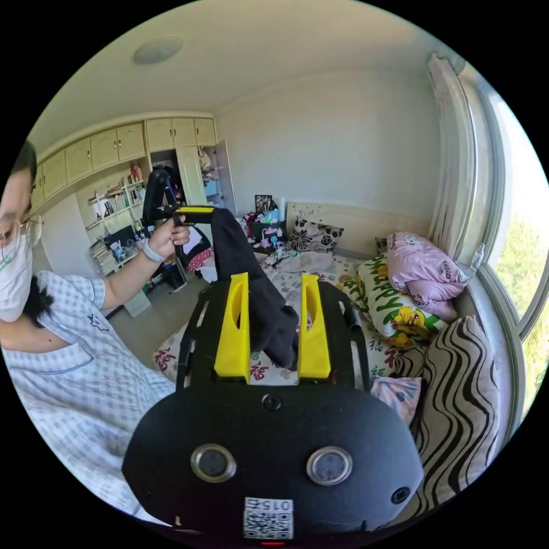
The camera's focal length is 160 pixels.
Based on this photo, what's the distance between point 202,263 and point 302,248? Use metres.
1.20 meters

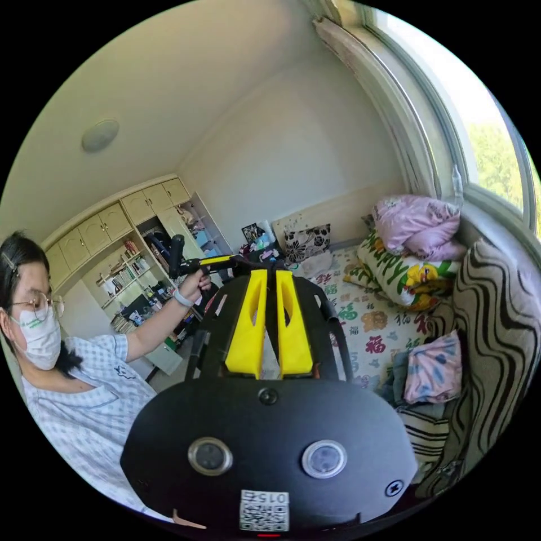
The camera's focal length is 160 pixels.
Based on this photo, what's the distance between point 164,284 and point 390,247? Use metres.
2.87 meters

